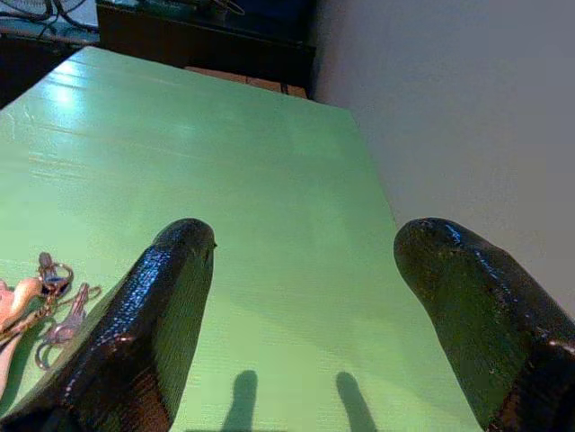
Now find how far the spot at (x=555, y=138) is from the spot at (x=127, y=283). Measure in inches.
around 9.8 inches
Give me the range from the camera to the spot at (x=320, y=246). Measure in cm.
around 32.3 centimeters
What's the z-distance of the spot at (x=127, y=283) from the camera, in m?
around 0.067 meters
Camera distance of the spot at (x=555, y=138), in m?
around 0.214 meters
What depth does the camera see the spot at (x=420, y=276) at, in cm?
around 9.4 centimeters
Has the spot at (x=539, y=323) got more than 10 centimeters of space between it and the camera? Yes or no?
no
